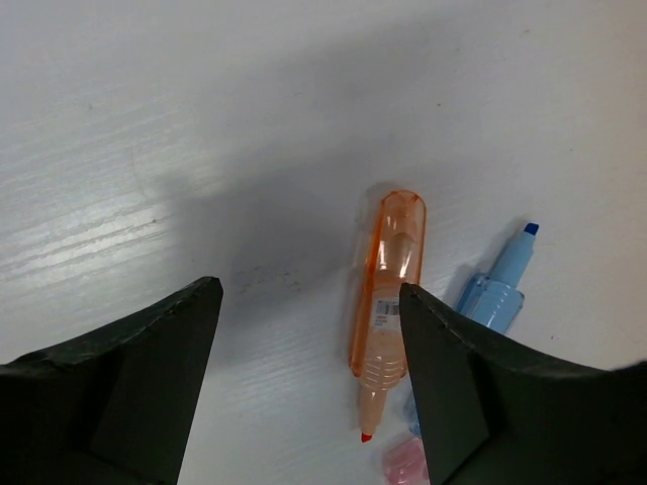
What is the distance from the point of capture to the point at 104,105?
0.482 ft

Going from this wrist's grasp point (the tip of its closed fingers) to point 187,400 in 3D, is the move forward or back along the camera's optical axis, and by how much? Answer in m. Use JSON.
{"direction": "back", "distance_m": 0.030}

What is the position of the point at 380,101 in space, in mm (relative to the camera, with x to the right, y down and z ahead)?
(24, -60, 165)

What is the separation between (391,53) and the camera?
0.162 meters

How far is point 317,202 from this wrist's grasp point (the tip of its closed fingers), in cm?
4.0

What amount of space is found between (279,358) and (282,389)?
0.016m

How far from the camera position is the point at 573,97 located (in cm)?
18.0

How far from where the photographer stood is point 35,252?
152mm

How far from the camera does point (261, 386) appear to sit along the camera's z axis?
18.0 centimetres

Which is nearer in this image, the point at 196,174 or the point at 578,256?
the point at 196,174

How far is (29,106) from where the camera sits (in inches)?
5.61

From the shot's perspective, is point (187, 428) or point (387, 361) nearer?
point (187, 428)

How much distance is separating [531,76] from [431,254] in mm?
90

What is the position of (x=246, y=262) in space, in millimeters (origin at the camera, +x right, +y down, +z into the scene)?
(-33, 7, 168)

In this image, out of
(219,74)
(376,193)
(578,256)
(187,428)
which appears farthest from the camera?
(578,256)

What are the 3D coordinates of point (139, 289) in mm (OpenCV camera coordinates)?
(-76, 18, 162)

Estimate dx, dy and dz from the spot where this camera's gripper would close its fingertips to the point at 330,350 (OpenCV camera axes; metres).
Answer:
(0.009, 0.031, 0.033)

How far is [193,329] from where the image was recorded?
0.410 ft

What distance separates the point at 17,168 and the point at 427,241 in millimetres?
167

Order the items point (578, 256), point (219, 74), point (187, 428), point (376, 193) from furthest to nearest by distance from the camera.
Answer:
point (578, 256)
point (376, 193)
point (219, 74)
point (187, 428)

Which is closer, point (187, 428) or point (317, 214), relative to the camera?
point (187, 428)

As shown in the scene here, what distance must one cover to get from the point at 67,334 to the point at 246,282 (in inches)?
2.96

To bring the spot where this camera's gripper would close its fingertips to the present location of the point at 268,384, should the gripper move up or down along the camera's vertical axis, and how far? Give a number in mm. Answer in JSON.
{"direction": "down", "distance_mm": 46}

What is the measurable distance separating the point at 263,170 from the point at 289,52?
0.047 m

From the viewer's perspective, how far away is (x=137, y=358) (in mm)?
88

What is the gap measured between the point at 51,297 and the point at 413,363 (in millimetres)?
142

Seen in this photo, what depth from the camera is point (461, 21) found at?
0.165 metres
